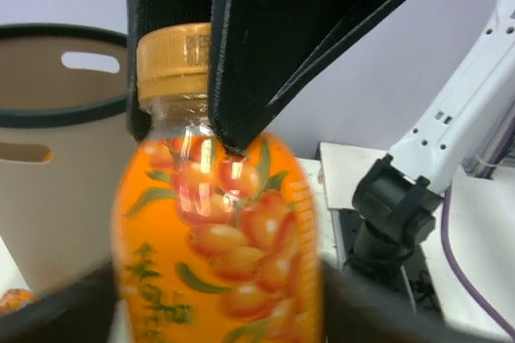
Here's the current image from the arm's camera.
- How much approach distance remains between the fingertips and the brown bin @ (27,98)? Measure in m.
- Roughly 0.281 meters ahead of the tips.
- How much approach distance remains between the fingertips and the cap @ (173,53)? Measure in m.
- Roughly 0.013 meters ahead of the tips.
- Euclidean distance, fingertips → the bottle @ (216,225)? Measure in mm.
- 60 millimeters, roughly.
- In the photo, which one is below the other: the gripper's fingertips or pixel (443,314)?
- In the photo, pixel (443,314) is below the gripper's fingertips.
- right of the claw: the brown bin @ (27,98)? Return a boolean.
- false
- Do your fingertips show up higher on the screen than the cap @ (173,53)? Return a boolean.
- False.
